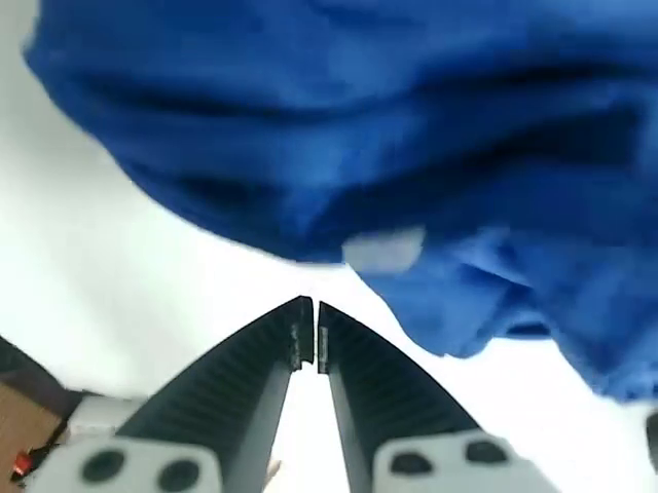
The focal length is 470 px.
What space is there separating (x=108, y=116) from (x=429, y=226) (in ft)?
0.317

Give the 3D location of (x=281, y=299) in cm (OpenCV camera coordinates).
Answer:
(-1.6, 2.3, 18.1)

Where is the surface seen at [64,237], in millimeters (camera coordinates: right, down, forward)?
(-99, -1, 180)

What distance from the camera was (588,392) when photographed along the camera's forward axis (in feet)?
0.607

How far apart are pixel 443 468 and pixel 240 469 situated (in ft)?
0.109

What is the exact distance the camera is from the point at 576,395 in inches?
7.38

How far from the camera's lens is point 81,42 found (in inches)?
4.84

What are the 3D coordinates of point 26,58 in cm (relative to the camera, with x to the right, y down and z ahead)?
(-8.2, -5.0, 13.0)

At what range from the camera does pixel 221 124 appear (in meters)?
0.131

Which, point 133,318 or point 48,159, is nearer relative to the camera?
point 48,159

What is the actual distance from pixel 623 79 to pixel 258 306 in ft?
0.456

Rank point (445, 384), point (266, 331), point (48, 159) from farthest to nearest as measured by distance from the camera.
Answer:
point (445, 384), point (48, 159), point (266, 331)

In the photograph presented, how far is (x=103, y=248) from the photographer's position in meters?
0.180

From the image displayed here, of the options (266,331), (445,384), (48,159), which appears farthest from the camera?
(445,384)

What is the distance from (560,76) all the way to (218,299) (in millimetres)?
139

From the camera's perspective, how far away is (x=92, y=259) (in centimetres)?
18.5

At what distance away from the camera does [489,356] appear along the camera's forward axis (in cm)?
18.0

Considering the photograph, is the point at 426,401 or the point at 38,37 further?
the point at 38,37

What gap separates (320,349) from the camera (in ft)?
0.399

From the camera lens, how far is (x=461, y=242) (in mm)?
131

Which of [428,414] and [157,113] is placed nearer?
[428,414]

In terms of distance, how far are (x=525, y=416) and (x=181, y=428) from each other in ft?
0.557

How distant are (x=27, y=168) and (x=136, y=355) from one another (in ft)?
0.331
